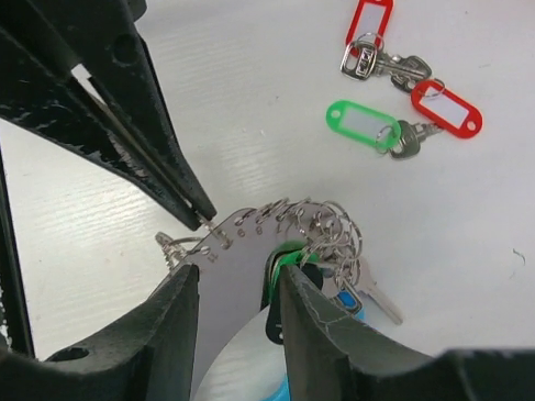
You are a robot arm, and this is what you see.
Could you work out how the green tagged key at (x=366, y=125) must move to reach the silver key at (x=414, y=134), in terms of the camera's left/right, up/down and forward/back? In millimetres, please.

30 mm to the right, then 6 mm down, then 3 mm back.

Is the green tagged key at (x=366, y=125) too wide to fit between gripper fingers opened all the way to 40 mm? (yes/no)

No.

